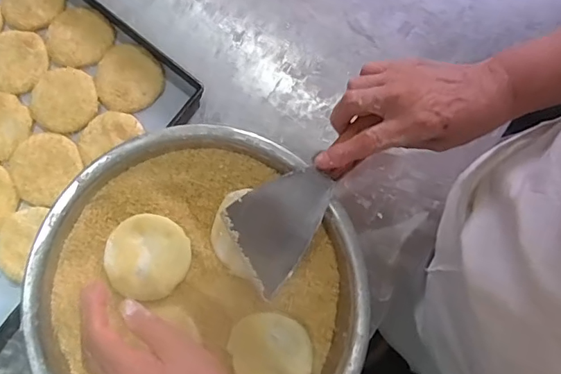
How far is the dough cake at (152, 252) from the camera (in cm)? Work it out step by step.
Opposite edges: (146, 213), (146, 303)
Real span ≈ 9.3 cm
Span in pixels = 303 - 213 = 90 px
Focal length ≈ 470 px
Depth = focal length * real span / span in pixels = 470 * 9.3 / 90 = 48.6 cm
